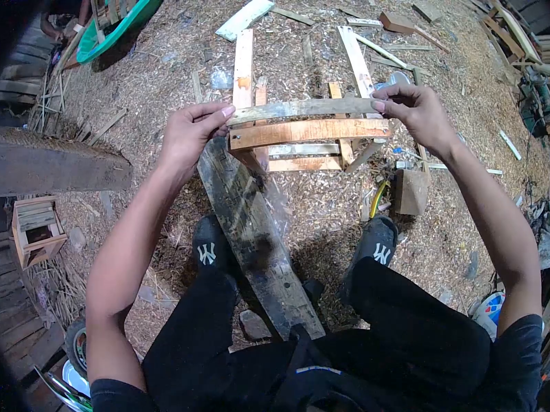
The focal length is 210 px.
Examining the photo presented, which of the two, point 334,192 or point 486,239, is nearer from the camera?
point 486,239

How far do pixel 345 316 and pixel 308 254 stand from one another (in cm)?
23.9

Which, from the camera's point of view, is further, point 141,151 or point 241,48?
point 141,151

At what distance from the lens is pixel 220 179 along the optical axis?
478 millimetres

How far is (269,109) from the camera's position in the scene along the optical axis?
282mm

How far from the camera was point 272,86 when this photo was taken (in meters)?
0.514

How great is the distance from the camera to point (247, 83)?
289mm

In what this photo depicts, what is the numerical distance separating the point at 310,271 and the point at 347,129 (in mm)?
405

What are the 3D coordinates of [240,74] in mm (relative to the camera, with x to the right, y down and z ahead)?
(-60, -212, 290)

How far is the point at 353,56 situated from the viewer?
280 millimetres

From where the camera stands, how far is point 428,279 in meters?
0.537

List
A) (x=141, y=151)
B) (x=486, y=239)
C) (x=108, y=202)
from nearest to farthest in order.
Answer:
1. (x=486, y=239)
2. (x=141, y=151)
3. (x=108, y=202)

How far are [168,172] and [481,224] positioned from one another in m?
0.435

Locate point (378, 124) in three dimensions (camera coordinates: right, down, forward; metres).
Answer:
(0.150, -0.122, 0.269)

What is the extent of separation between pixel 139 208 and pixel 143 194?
0.018m

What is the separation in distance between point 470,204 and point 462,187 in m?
0.028

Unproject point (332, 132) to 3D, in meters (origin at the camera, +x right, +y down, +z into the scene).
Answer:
(0.078, -0.104, 0.275)

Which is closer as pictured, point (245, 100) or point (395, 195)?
point (245, 100)

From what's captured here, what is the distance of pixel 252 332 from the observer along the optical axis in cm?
55.5

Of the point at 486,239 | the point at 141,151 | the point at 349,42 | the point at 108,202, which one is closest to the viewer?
the point at 486,239

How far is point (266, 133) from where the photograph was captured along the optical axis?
11.08 inches

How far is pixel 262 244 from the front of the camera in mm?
491

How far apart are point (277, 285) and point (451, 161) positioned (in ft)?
1.494
